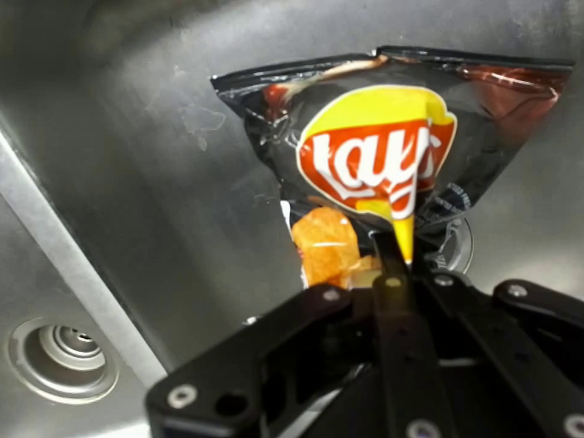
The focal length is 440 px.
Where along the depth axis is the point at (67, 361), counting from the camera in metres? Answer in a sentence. Relative to the camera, the point at (67, 361) sits at a depth of 0.517 m.
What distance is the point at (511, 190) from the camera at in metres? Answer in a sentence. The estimated depth of the point at (511, 190) from the camera is 0.367 m.
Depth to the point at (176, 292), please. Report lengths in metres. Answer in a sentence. The z-distance from the camera to the point at (176, 292) is 0.349 m.
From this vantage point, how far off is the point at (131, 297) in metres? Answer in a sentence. In camera coordinates, the point at (131, 297) has a depth of 0.294 m.
